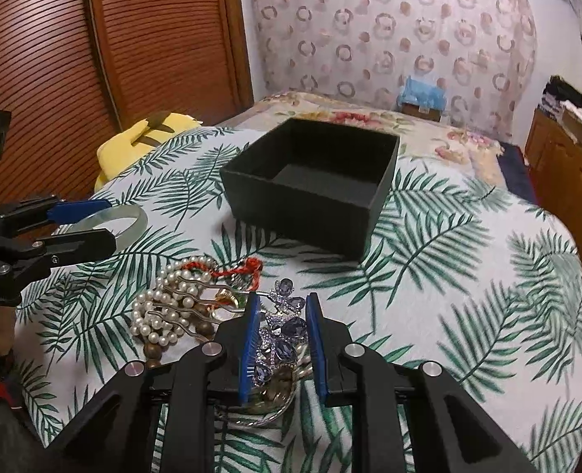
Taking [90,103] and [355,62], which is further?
[355,62]

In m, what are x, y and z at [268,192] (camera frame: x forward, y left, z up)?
(0.191, 0.017, 0.033)

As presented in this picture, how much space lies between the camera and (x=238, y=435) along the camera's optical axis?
4.50 inches

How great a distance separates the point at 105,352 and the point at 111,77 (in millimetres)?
917

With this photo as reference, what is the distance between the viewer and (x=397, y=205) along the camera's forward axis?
23.9 centimetres

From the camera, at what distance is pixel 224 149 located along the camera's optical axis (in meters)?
0.356

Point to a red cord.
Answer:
(251, 267)

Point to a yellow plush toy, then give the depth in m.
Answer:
(143,140), 0.616 m

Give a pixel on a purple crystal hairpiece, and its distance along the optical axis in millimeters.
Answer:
(284,331), 123 millimeters

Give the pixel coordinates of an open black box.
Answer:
(305, 215)

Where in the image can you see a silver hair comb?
[185, 302]

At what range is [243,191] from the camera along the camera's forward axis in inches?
8.12

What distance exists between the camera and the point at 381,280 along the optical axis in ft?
0.600

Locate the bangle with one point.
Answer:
(131, 223)

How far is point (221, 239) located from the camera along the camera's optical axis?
0.743 feet

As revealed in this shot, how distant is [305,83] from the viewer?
192.0cm

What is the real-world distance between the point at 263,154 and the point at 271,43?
2.178 m

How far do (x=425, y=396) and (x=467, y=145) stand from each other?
1269 mm

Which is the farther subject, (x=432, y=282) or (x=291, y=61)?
(x=291, y=61)

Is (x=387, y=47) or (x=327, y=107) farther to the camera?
(x=387, y=47)

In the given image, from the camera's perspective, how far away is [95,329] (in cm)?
16.2

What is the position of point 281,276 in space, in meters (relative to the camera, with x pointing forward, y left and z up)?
(0.194, 0.007, -0.031)

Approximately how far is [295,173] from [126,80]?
86.3 centimetres
